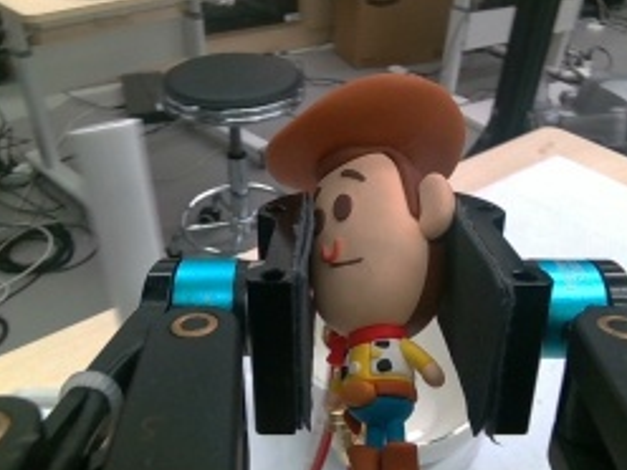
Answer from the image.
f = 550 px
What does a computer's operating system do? It manages the computer's hardware and lets other programs run on it.
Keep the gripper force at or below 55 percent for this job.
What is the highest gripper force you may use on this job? 55 percent
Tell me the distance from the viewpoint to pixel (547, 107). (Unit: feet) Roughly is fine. The camera sees pixel (547, 107) at a depth of 7 feet.
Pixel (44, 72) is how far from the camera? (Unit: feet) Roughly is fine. Measured from the camera, pixel (44, 72) is 6 feet away.
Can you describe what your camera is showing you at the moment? I see a toy cowboy with a big brown hat, a yellow top and blue trousers between my two black gripper jaws. Behind it are pale wooden tables, one with a white surface on it, and a round black stool on a grey floor. Loose cables lie on the floor to the left.
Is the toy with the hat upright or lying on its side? The toy is upright.
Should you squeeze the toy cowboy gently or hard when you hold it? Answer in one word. Gently
